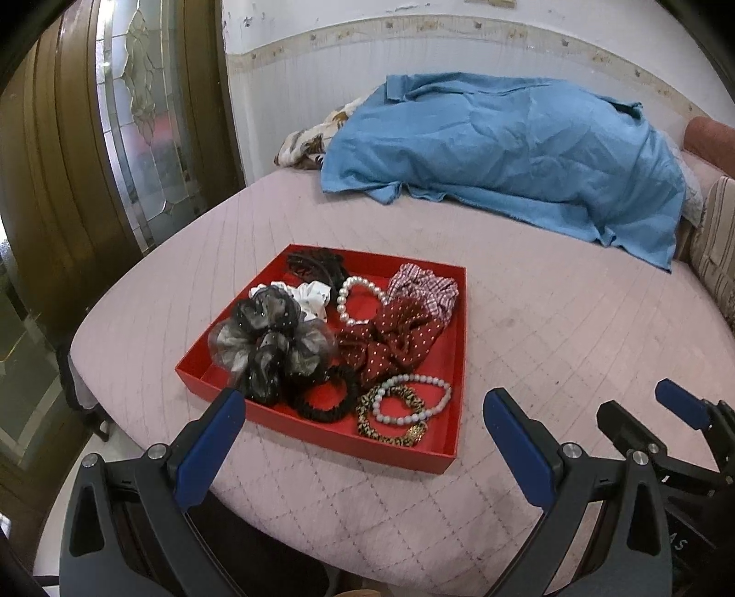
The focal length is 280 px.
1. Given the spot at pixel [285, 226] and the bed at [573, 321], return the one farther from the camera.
spot at pixel [285, 226]
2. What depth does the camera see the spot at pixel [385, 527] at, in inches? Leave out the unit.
5.9
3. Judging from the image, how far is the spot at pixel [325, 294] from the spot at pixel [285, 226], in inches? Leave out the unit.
11.7
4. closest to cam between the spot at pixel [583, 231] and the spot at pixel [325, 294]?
spot at pixel [325, 294]
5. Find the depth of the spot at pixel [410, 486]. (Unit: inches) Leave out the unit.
6.8
